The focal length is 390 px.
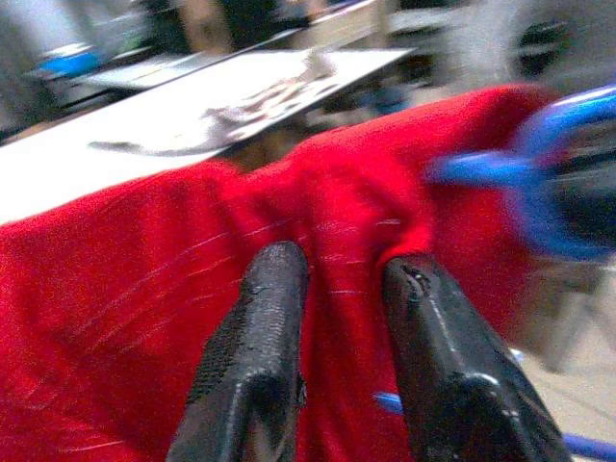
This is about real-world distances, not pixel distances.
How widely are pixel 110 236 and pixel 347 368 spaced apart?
2.86 inches

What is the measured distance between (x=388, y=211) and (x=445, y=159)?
0.020 m

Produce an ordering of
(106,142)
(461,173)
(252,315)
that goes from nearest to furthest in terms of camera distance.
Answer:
1. (252,315)
2. (461,173)
3. (106,142)

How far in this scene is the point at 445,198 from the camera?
0.334 ft

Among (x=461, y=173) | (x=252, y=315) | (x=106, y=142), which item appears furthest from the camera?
(x=106, y=142)

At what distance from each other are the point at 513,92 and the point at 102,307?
120mm

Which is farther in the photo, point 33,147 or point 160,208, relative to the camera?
point 33,147

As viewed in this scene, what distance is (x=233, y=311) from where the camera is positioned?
69mm

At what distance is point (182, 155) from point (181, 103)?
0.188 metres

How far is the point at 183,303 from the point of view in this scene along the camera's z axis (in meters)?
0.108

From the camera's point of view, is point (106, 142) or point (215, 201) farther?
point (106, 142)

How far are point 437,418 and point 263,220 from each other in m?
0.062

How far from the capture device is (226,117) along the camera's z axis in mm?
738

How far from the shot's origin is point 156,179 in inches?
4.02

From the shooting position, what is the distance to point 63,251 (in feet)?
0.331

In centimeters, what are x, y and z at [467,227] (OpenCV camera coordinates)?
(4.2, -0.2, 10.4)

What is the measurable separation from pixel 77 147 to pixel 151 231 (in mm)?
928

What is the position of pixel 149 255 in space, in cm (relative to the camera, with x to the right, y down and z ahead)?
(-4.3, 0.6, 10.3)

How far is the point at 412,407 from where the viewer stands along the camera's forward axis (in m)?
0.067

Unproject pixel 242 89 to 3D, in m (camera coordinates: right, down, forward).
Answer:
(-0.146, -0.305, 0.824)

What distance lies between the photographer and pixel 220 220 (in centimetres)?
10.5

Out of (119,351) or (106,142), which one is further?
(106,142)

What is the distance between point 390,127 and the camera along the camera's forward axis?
97 mm
